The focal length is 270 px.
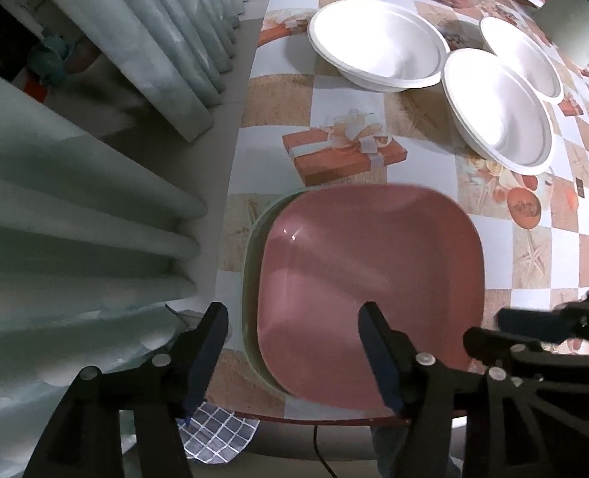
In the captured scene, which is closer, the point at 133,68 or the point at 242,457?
the point at 133,68

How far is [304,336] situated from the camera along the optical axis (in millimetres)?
183

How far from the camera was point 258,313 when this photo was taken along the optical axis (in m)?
0.166

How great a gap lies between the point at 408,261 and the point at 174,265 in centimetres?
77.6

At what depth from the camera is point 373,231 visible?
0.610 ft

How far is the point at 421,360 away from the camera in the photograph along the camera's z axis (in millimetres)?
72

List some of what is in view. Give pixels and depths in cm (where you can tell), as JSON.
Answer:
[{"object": "pink square plate", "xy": [367, 291], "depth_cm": 18.4}, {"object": "table", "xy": [342, 111], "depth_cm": 21.0}, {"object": "white jug", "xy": [578, 20]}, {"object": "pale green plate", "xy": [252, 248], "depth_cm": 17.4}]

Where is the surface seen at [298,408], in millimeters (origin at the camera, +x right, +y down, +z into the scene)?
(3, 138, 184)

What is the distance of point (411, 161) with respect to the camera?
19.9cm

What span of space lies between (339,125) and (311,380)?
0.202 metres

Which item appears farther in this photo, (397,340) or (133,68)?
(133,68)

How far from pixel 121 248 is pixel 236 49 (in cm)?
90.9

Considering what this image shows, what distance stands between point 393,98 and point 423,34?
8.4 centimetres

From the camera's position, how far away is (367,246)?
0.611 ft

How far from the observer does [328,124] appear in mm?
209

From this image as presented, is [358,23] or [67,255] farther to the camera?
[67,255]

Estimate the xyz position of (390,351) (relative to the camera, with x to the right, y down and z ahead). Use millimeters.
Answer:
(32, 37, 79)

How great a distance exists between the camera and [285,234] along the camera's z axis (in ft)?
0.610
